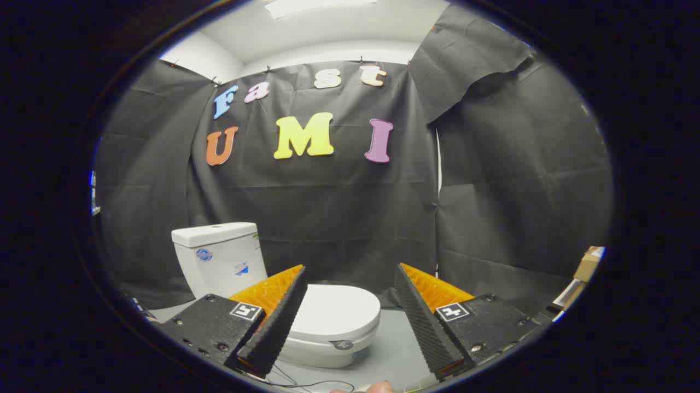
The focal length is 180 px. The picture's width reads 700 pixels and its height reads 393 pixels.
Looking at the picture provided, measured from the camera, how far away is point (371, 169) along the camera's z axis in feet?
3.365

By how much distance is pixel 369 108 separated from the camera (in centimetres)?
100.3

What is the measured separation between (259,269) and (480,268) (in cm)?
94.5

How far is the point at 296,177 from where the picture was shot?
1019 mm

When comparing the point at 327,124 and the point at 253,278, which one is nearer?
the point at 253,278

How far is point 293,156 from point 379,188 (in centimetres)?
57.1

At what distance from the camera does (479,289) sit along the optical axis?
481 millimetres

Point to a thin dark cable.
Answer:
(289, 386)

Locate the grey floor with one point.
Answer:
(394, 355)

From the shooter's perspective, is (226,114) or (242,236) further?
(226,114)

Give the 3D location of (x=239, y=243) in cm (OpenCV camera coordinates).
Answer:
(-46.0, 20.8, 57.0)

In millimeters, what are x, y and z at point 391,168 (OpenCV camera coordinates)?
(216, -206, 1026)

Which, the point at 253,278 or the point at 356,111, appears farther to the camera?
the point at 356,111

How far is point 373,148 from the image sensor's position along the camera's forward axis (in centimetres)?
100.5

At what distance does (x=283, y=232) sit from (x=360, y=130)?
0.886 m

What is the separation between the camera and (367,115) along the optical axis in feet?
3.297

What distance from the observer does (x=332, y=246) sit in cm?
106.1

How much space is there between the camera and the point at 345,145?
1010 millimetres

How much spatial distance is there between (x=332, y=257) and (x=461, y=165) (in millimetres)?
956
